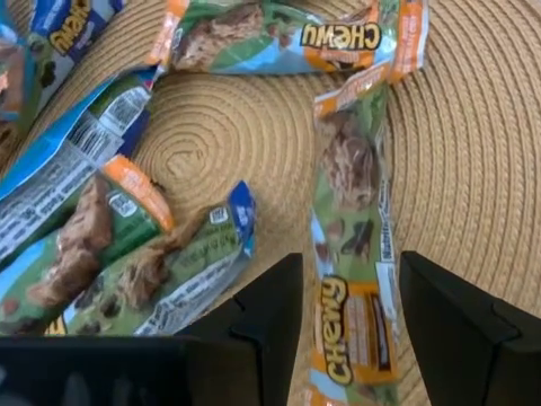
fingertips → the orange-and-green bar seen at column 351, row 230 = 26 millimeters
